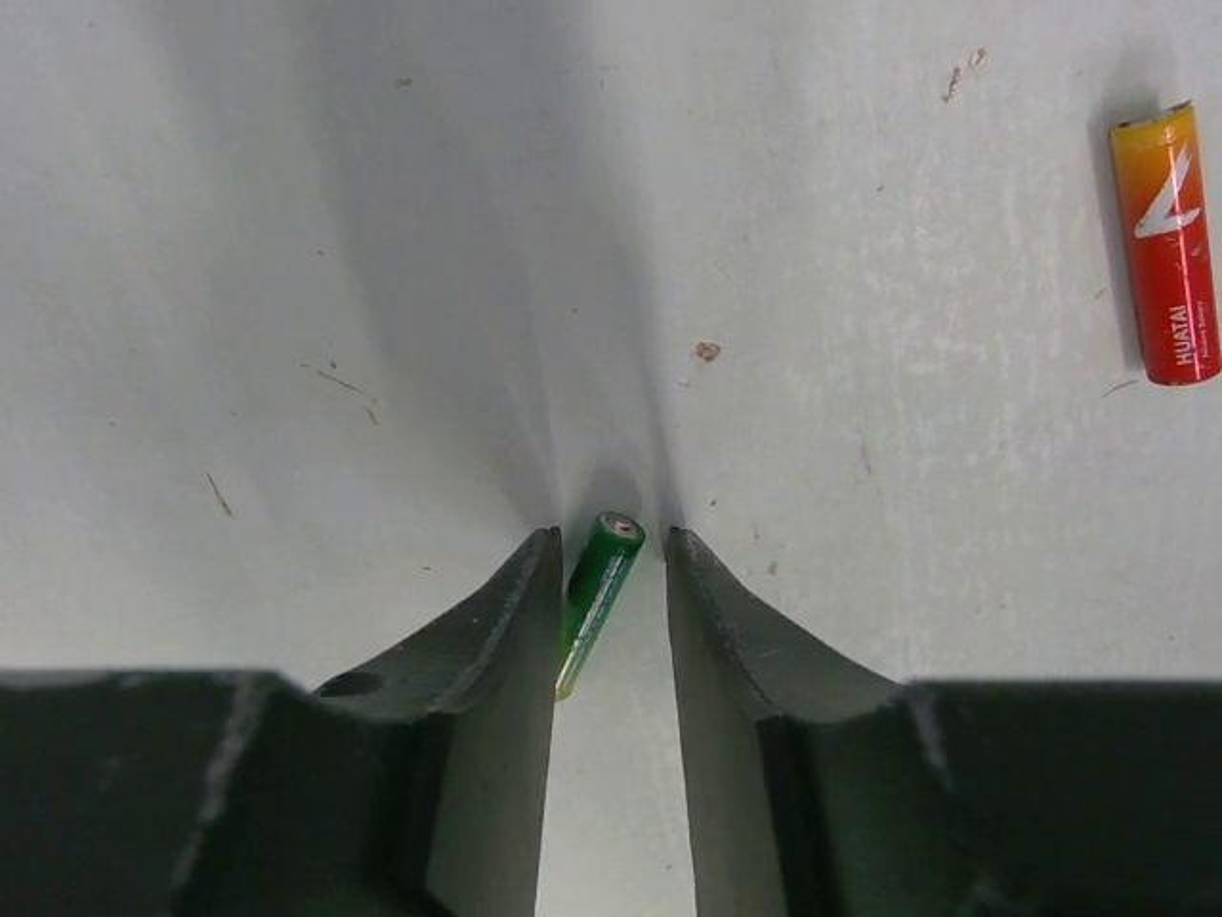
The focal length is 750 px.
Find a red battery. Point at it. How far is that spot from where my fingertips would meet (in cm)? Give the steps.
Where the fingertips would meet: pixel (613, 548), depth ≈ 14.9 cm
Red battery: pixel (1156, 153), depth ≈ 11.0 cm
Ahead = object depth − fingertip depth = 11.0 − 14.9 = -3.9 cm
Right of the fingertips ≈ 8.1 cm
Down from the fingertips ≈ -6.3 cm
Distance = √(ahead² + right² + down²) = √((-3.9)² + 8.1² + (-6.3)²) = 11.0 cm
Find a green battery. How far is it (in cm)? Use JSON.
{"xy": [613, 545], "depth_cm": 14.5}
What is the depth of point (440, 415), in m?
0.14
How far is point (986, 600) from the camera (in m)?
0.15
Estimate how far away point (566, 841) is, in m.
0.19
